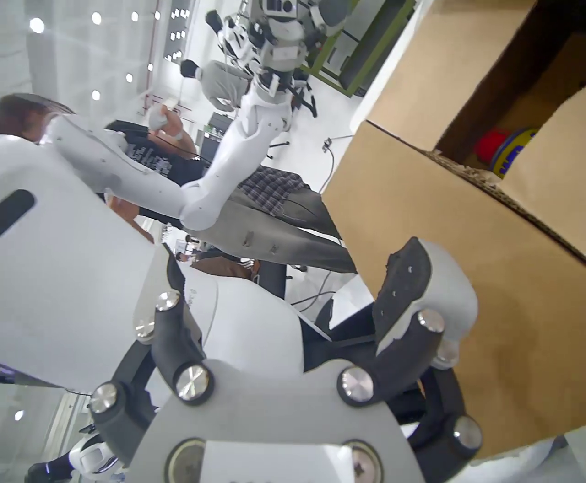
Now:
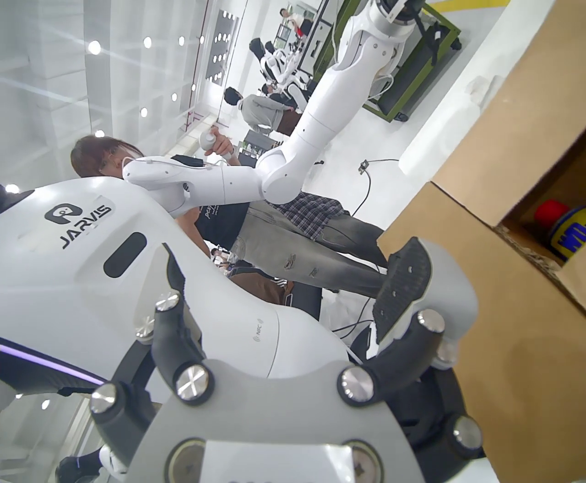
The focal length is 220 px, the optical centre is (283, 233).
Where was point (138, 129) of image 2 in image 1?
[90, 113]
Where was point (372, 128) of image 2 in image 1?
[337, 106]
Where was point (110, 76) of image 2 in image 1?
[55, 56]
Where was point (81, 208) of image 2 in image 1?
out of view
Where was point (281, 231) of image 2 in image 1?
[237, 207]
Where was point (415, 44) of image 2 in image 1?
[373, 16]
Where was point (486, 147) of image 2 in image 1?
[418, 67]
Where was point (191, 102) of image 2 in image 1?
[149, 83]
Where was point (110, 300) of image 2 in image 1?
out of view
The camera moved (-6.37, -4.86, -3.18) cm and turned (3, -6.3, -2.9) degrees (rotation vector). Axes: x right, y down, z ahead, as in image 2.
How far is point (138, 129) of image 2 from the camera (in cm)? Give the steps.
Same point in image 1: (90, 113)
Lens distortion: too large to triangulate
Depth by eye ≈ 452.3 cm
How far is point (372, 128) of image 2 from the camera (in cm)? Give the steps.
Same point in image 1: (337, 106)
Lens distortion: small
Corrected for the turn = (337, 106) rotated by (-3, 6.3, 2.9) degrees = (368, 120)
Shift in y = 120 - 128 = -8 px, too small to triangulate
Depth by eye ≈ 201.7 cm
